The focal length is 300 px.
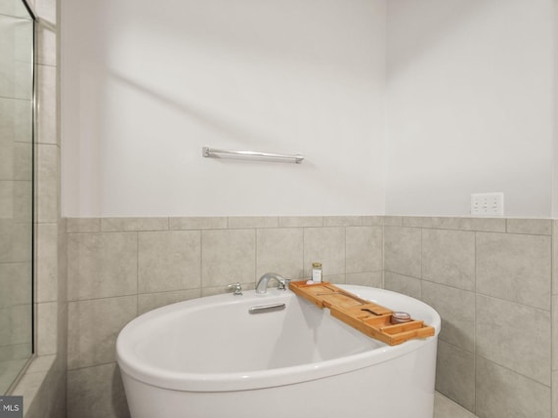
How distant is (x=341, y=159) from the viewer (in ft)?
6.38

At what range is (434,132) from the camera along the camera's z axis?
1743 mm

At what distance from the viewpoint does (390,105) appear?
2.04m

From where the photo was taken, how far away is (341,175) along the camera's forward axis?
1.94m

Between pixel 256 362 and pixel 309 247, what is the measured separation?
692 millimetres

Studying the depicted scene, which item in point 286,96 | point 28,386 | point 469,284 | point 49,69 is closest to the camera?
point 28,386

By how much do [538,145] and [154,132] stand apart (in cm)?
172

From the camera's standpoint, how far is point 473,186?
5.02 ft

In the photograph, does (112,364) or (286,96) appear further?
(286,96)

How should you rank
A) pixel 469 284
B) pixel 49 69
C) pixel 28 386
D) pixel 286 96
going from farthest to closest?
1. pixel 286 96
2. pixel 469 284
3. pixel 49 69
4. pixel 28 386

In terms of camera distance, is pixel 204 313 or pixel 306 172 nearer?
pixel 204 313

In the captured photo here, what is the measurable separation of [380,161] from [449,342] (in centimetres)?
114

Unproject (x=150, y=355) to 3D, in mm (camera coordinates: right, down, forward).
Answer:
(-493, 566, 1138)

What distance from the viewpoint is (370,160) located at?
6.69 ft

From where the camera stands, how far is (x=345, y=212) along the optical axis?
1.95 metres

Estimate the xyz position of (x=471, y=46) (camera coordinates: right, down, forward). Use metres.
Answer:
(0.96, -0.82, 1.55)

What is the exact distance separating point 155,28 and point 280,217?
117 centimetres

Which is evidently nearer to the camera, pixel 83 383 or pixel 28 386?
pixel 28 386

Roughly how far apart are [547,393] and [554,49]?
1359 mm

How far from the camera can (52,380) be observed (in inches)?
43.3

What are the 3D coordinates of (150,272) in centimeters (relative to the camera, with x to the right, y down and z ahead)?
(-64, 32, 146)

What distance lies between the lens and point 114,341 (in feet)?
4.57

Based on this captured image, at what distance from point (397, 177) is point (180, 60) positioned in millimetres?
1462
